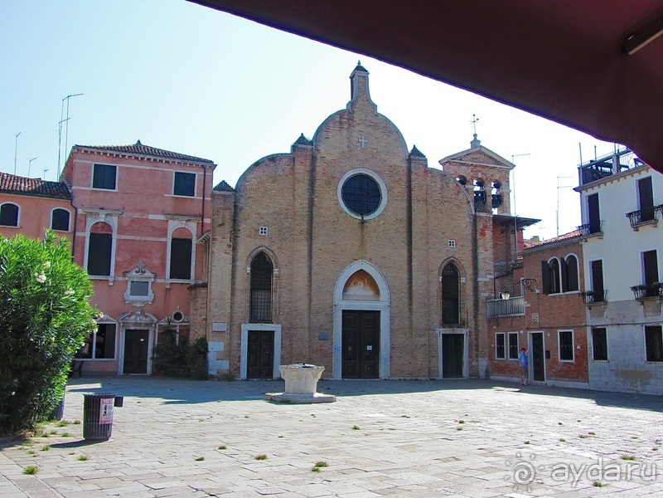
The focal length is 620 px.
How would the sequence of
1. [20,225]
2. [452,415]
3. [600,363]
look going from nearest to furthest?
[452,415] < [600,363] < [20,225]

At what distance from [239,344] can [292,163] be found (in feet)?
29.1

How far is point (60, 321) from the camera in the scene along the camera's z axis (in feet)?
38.2

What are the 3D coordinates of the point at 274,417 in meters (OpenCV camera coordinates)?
(-1.37, 4.06, 14.91)

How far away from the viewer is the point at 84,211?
2958 cm

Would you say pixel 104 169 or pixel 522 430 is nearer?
pixel 522 430

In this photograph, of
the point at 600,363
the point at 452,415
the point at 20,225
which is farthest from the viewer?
the point at 20,225

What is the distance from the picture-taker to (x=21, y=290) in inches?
443

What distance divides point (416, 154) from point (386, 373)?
36.2ft

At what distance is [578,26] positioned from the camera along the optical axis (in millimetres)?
1882

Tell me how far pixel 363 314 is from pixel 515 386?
7552 mm

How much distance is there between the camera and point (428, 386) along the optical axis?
26125 mm

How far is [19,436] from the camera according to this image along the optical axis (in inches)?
433

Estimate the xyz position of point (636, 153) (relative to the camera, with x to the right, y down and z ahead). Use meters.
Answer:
(1.23, -0.38, 2.48)

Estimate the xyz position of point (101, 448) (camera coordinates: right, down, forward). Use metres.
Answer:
(-3.80, 3.29, 10.17)

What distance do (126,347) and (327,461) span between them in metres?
22.2

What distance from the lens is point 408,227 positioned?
30562 millimetres

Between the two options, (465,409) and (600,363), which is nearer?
(465,409)

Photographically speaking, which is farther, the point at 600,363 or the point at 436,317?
the point at 436,317

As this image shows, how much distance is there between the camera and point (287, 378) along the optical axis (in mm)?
19188

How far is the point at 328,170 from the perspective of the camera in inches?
1175

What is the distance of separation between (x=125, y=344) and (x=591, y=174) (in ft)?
73.5

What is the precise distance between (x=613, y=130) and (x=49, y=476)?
820 cm
